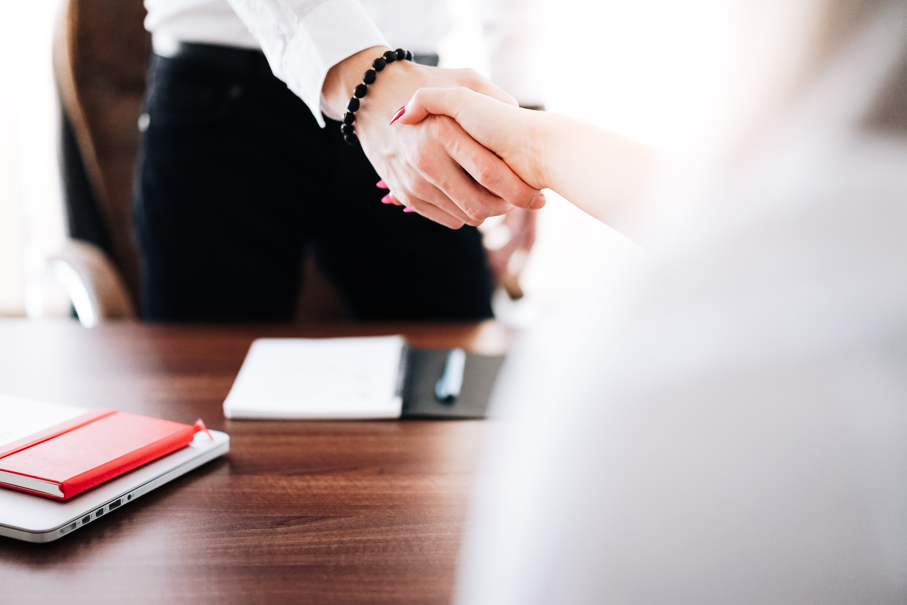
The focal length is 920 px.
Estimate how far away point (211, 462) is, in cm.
63.7
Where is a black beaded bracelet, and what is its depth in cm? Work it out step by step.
Pixel: (364, 91)
Opposite edges: (343, 139), (398, 48)
Size in pixels = √((398 - 343)² + (139 - 48)²) = 106 px
Physical size ≈ 8.6 cm
Depth = focal length · physical size / size in pixels = 920 · 8.6 / 106 = 74.6 cm
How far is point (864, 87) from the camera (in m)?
0.440
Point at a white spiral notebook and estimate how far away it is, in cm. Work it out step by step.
Pixel: (320, 378)
Opposite edges: (231, 389), (403, 371)
Size in pixels = √((403 - 231)² + (389 - 371)²) = 173 px
Physical size ≈ 14.6 cm
Depth = focal length · physical size / size in pixels = 920 · 14.6 / 173 = 77.6 cm
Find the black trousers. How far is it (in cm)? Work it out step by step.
Pixel: (278, 208)
Opposite edges: (145, 140), (488, 316)
Size in pixels = √((488 - 145)² + (316 - 140)²) = 386 px
Physical size ≈ 40.2 cm
Depth = focal length · physical size / size in pixels = 920 · 40.2 / 386 = 95.8 cm
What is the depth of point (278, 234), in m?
0.969
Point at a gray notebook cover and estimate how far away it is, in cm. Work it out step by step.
Pixel: (430, 376)
Opposite edges: (403, 389), (494, 380)
Size in pixels = √((494 - 403)² + (389 - 380)²) = 91 px
Physical size ≈ 7.7 cm
Depth = focal length · physical size / size in pixels = 920 · 7.7 / 91 = 77.8 cm
